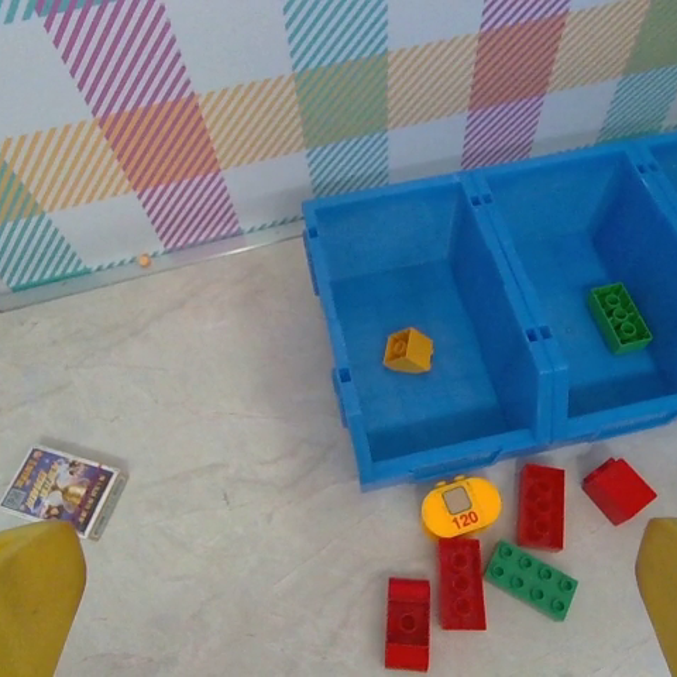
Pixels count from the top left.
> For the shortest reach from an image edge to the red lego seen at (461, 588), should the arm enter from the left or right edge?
right
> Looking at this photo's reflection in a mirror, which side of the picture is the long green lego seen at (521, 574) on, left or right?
left
